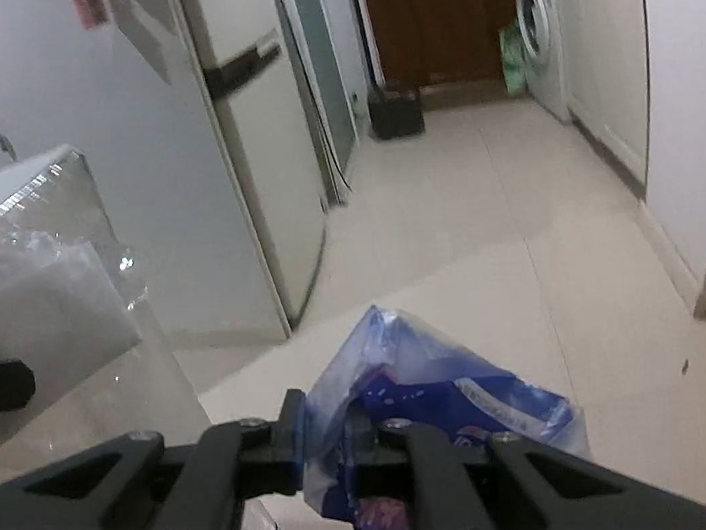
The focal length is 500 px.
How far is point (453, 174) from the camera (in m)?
1.940
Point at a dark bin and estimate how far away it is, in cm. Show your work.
Position in the image: (397, 114)
Endpoints: (370, 114), (421, 106)
Size in pixels = sqrt((421 - 370)^2 + (114 - 106)^2) = 52 px
True size ≈ 25.3 cm
Distance from the camera = focal length * true size / size in pixels = 500 * 25.3 / 52 = 243.3 cm
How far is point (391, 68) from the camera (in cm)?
282.4
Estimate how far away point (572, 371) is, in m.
1.009
